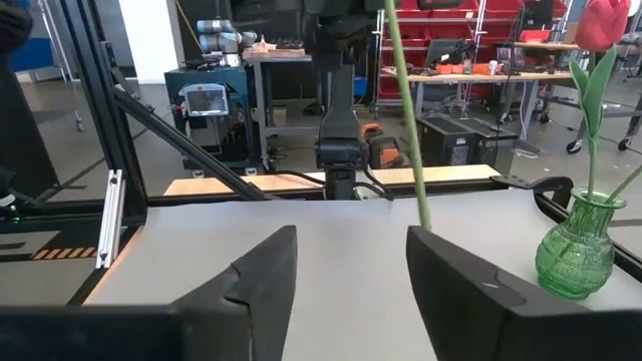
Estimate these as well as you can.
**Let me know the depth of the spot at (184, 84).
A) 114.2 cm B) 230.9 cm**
B) 230.9 cm

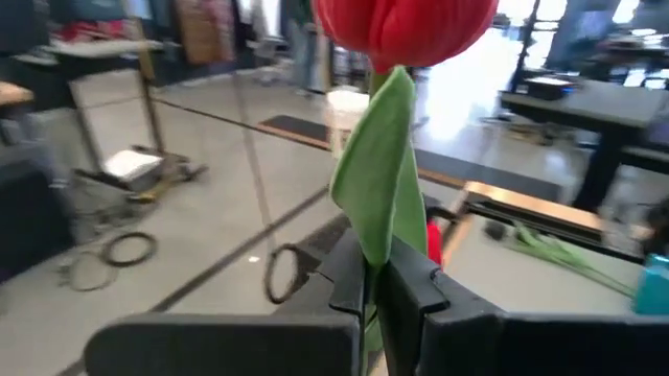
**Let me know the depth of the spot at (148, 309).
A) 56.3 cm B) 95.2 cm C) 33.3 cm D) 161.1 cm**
D) 161.1 cm

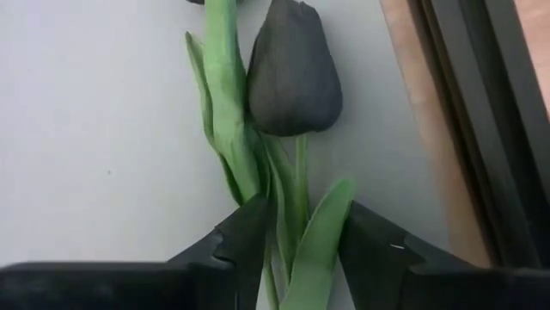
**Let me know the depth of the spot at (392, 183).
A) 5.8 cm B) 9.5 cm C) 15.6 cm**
B) 9.5 cm

